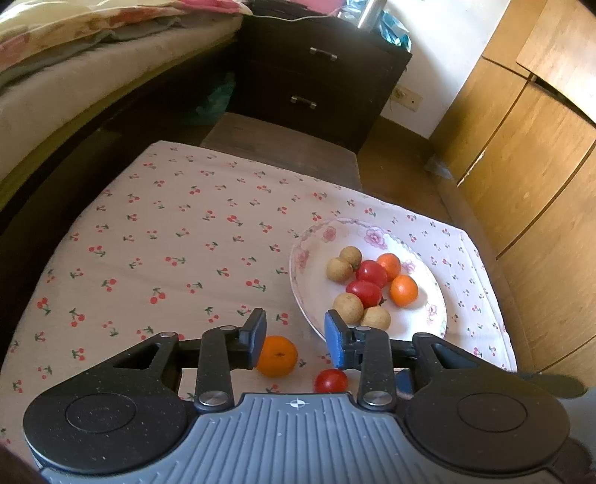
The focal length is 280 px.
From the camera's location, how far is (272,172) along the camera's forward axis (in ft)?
1.270

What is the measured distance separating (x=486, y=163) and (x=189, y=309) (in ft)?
3.748

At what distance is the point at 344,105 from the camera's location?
892 millimetres

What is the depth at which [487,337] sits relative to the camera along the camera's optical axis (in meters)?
0.313

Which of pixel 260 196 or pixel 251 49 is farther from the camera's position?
pixel 251 49

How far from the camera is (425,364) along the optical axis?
7.4 centimetres

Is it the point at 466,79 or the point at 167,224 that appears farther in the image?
the point at 466,79

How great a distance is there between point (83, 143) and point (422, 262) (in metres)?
0.423

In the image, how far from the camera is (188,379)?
184 mm

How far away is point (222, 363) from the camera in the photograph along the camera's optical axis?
77 millimetres

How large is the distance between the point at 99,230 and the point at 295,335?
0.726ft

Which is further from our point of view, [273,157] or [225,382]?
[273,157]

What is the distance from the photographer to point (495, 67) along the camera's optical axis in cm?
79.8

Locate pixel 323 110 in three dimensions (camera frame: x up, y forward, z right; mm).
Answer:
(512, 910, 91)

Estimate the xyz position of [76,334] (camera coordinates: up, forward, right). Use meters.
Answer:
(-0.066, 0.164, -0.177)

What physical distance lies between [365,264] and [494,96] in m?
1.158

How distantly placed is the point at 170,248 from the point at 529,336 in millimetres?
884

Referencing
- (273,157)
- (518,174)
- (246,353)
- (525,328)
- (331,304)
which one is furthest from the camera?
(518,174)

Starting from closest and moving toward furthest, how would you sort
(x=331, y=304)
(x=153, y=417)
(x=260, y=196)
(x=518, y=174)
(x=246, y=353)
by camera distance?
1. (x=153, y=417)
2. (x=246, y=353)
3. (x=331, y=304)
4. (x=260, y=196)
5. (x=518, y=174)

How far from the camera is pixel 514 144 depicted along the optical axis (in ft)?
2.399

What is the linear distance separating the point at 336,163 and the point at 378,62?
58.6 cm

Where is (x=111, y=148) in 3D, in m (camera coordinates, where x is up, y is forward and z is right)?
(0.134, 0.284, -0.242)

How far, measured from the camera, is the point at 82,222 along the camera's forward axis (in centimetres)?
22.5
